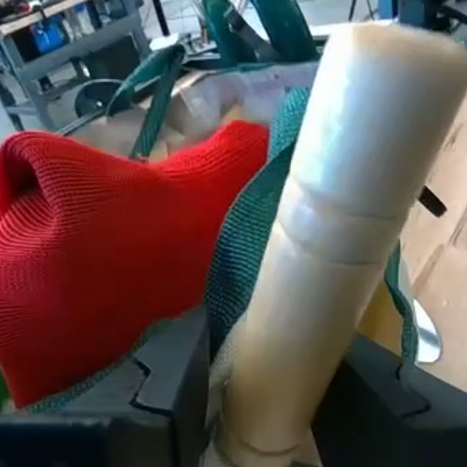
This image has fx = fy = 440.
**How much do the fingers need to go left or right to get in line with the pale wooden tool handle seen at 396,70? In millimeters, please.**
12 mm right

